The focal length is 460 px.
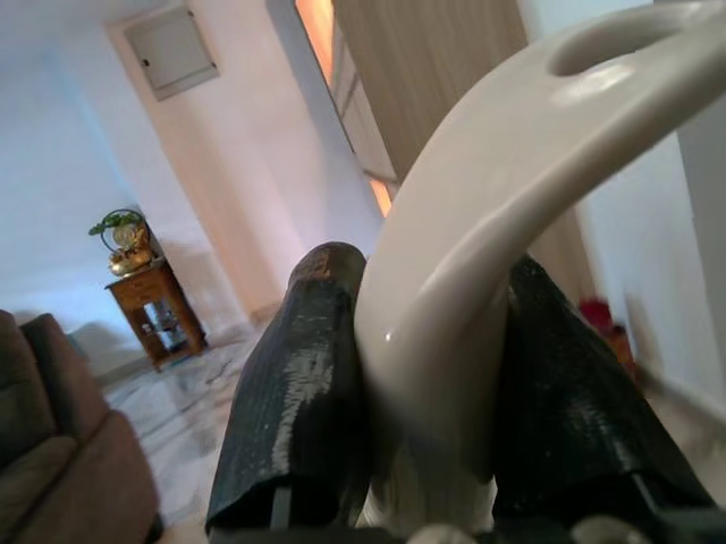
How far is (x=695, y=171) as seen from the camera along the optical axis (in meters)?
0.840

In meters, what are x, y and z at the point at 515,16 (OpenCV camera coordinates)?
(0.367, -0.600, 1.103)

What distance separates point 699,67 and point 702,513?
9.2 cm

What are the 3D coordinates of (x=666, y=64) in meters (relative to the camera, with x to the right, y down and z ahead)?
(0.043, -0.029, 0.066)

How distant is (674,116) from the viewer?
0.065m

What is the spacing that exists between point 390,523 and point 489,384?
31 mm

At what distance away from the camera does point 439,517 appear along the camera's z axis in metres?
0.070

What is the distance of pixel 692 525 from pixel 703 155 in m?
0.951

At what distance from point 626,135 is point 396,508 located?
2.61 inches

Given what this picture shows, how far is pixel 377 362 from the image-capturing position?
62 millimetres

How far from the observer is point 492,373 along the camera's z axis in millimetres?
60

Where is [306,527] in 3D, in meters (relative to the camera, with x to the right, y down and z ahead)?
(-0.008, 0.037, 0.065)

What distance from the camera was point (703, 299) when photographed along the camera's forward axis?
90.3cm

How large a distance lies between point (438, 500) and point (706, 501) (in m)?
0.048

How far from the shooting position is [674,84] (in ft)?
0.209

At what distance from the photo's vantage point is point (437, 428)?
62 mm

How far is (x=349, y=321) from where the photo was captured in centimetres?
6.8
